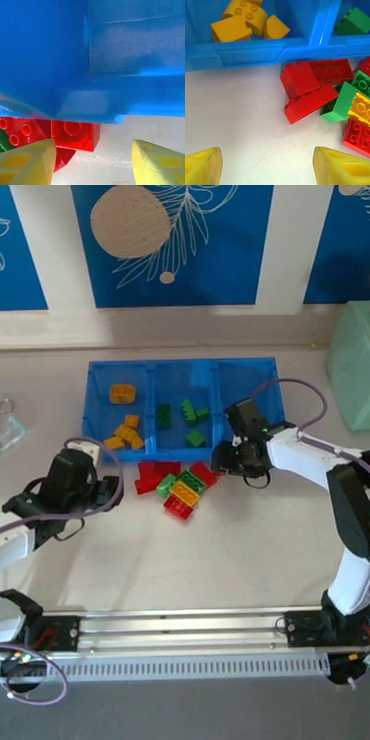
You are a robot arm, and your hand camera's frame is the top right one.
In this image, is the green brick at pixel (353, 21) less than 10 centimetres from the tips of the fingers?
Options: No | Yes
No

